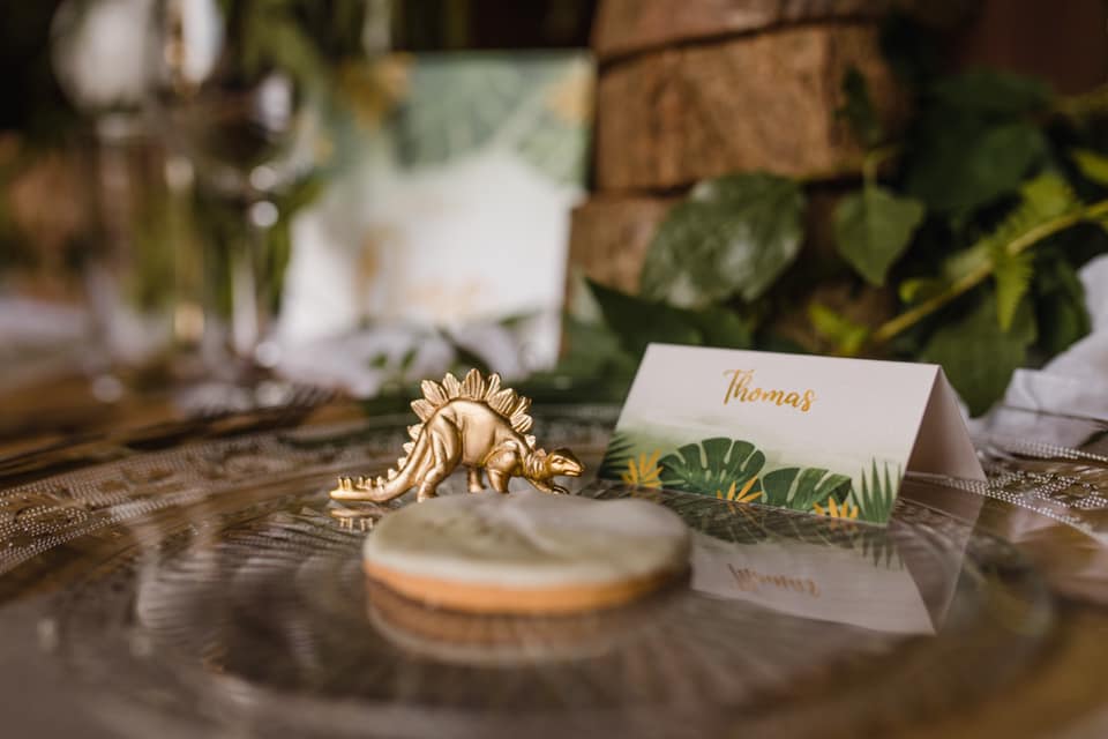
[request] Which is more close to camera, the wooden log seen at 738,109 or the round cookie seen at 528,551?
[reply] the round cookie
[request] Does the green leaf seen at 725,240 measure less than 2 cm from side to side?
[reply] nope
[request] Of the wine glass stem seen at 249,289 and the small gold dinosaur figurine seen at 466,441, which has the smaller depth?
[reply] the small gold dinosaur figurine
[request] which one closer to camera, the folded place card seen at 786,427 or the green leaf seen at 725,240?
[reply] the folded place card
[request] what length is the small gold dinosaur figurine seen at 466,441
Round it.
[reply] roughly 6 cm
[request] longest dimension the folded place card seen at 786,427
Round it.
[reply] roughly 9 cm
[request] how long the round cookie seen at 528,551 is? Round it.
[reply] roughly 7 cm
